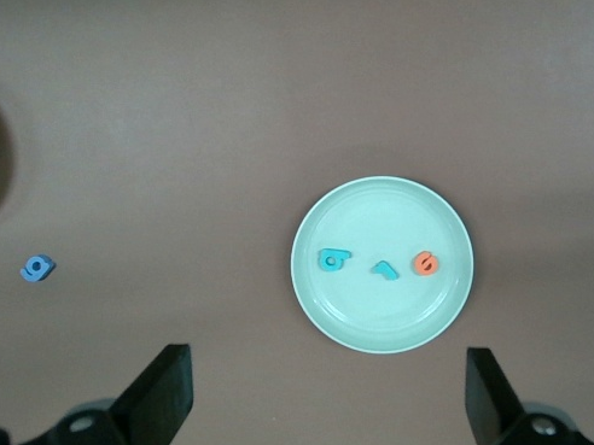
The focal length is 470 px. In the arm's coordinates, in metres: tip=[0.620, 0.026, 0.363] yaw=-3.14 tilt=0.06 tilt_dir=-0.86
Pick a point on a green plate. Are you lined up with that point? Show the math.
Green plate: at (382, 212)
Spot straight below the gripper: (364, 217)
Offset right in the picture: about 0.021 m
Offset up in the picture: about 0.005 m
Picture right, in the arm's axes = (cos(yaw), sin(yaw)) = (cos(-3.14), sin(-3.14)) = (-1.000, -0.002)
Picture up, in the arm's axes = (-sin(yaw), cos(yaw)) = (0.002, -1.000)
Move = offset right * picture right + offset up * picture up = 0.021 * (-1.000, -0.002) + 0.005 * (0.002, -1.000) = (-0.021, -0.005) m
Goal = tip + move = (0.620, 0.026) + (-0.021, -0.005) = (0.599, 0.021) m
Distance to move = sqrt((-0.021)^2 + (-0.005)^2) = 0.022 m
Lined up (within 0.02 m)? 0.022 >= 0.02, so no
